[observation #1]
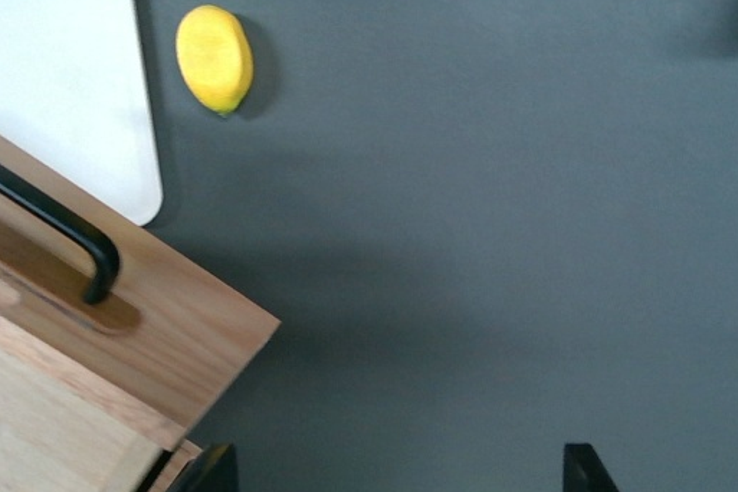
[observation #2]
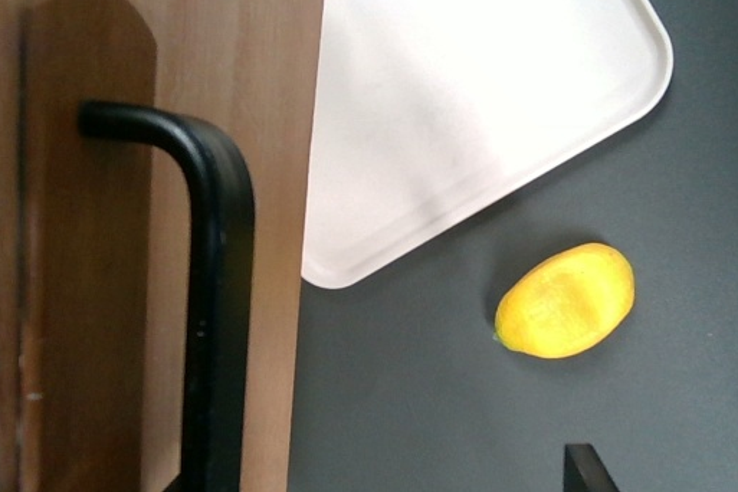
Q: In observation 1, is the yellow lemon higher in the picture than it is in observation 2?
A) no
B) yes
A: B
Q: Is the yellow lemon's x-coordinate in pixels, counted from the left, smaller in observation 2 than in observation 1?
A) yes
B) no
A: B
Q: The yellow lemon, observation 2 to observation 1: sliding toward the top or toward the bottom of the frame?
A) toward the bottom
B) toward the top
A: B
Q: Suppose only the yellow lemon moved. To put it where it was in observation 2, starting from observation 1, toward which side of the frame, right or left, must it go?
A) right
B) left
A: A
